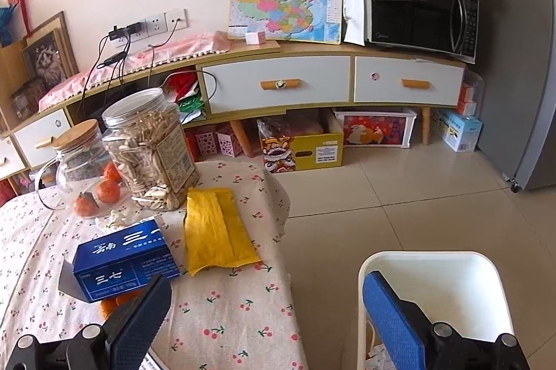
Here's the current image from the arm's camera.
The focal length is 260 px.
Determine if the white trash bin at pixel (456,289) sits right or left of the yellow wrapper in the picture.
1: right
2: left
1
In which horizontal direction must the blue carton at pixel (114,264) be translated to be centred in the frame?
1: left
2: right
2
Is the yellow wrapper small enough across to fit between gripper fingers set to 90 mm?
1: Yes
2: No
1
would the white trash bin at pixel (456,289) travel farther from the camera or closer to it on its way to the blue carton at pixel (114,264)?
1: closer
2: farther
1
